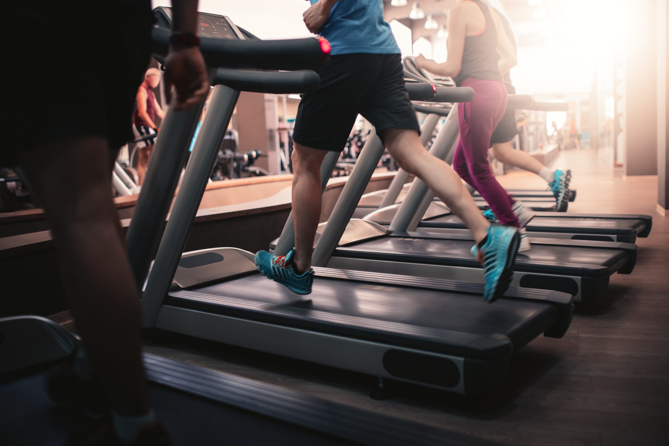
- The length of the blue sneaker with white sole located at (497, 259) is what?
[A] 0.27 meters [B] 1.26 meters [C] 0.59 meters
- [A]
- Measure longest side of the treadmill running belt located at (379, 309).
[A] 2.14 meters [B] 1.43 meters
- [B]
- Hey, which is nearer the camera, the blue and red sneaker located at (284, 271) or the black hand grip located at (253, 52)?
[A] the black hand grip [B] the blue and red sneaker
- [A]
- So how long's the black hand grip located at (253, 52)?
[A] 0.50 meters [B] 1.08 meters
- [A]
